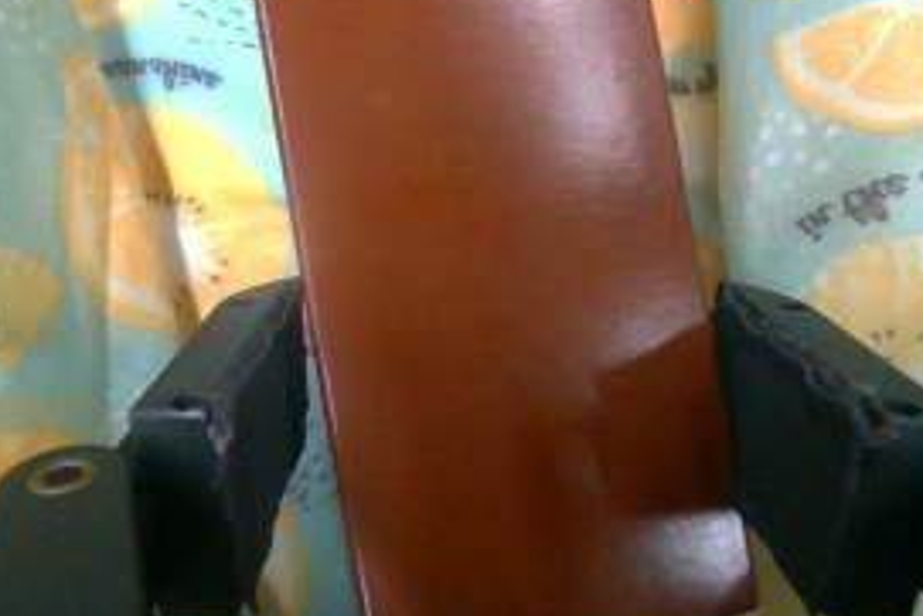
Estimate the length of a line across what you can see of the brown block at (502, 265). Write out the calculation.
True size ≈ 4.6 cm
Opposite edges: (308, 302), (690, 231)
Size in pixels = √((690 − 308)² + (302 − 231)²) = 389 px
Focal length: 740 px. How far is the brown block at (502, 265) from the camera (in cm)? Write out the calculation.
Depth = focal length × true size / size in pixels = 740 × 4.6 / 389 = 8.8 cm
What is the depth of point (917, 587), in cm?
6.8
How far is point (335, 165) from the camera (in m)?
0.088
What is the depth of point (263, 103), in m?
0.138
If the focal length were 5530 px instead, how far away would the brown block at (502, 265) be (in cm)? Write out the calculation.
Depth = focal length × true size / size in pixels = 5530 × 4.6 / 389 = 65.4 cm
